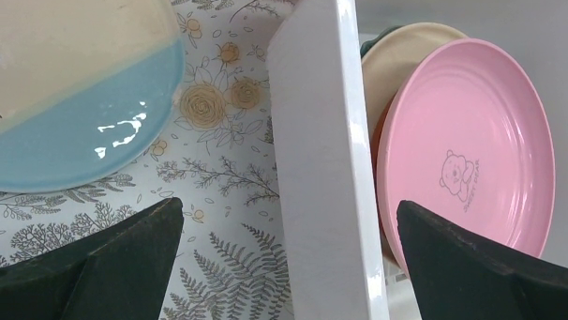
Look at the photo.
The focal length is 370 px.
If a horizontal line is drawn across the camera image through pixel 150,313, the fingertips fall above it.
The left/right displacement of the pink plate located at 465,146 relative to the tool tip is 137mm right.
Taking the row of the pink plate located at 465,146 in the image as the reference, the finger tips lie below it.
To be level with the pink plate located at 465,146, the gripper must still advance 114mm.
